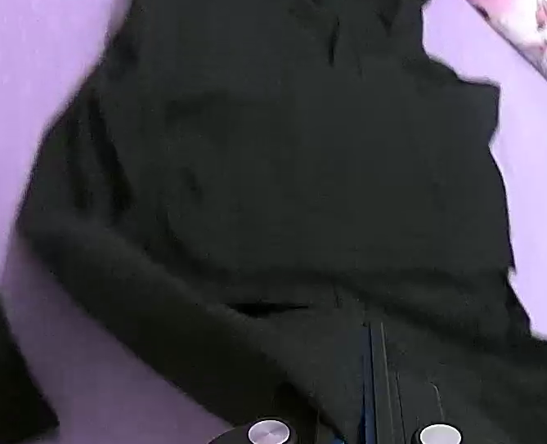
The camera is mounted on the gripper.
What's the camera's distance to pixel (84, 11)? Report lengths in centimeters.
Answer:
around 38.1cm
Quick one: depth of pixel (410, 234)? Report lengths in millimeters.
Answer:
around 496mm
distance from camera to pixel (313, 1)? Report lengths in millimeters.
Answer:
around 535mm
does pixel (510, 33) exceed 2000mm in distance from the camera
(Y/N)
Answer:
N
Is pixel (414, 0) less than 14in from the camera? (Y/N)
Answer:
N
